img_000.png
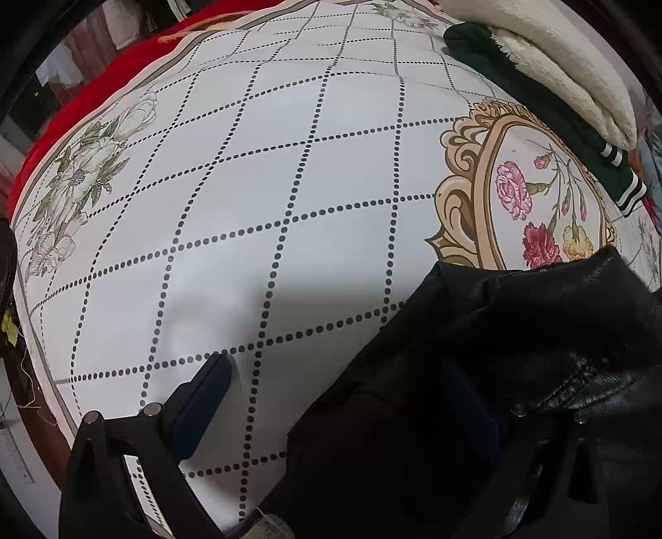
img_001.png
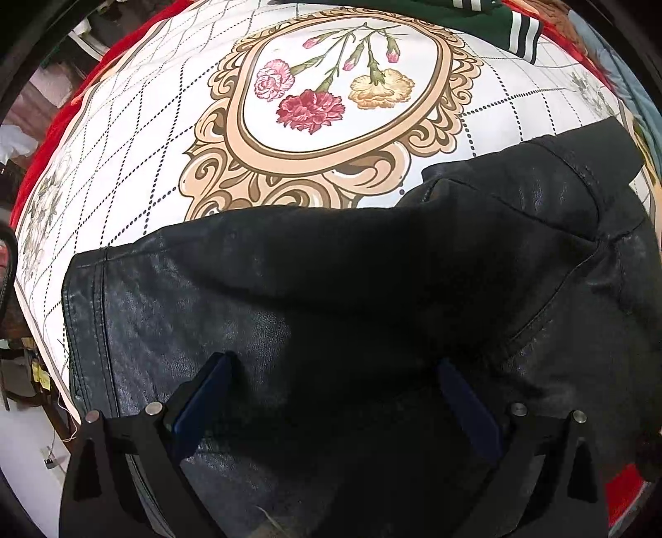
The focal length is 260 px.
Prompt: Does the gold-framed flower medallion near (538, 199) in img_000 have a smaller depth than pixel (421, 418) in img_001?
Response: no

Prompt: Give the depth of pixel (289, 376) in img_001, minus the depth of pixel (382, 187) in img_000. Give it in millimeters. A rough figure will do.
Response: -28 millimetres

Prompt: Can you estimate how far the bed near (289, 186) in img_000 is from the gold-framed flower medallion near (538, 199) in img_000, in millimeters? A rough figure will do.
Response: 179 millimetres

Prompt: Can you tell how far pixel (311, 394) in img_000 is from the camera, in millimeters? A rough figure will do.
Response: 103 millimetres

